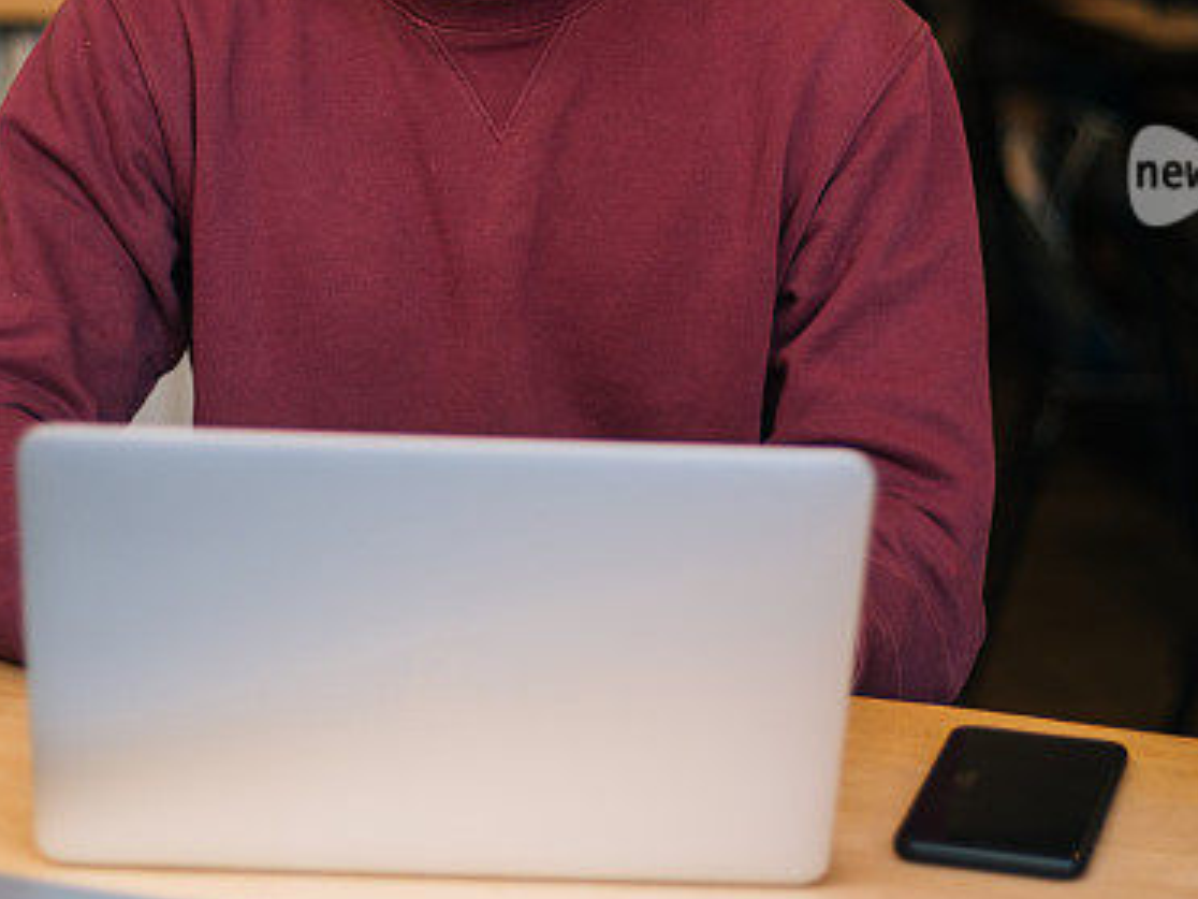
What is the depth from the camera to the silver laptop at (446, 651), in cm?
123.6
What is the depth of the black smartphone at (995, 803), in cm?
142.0
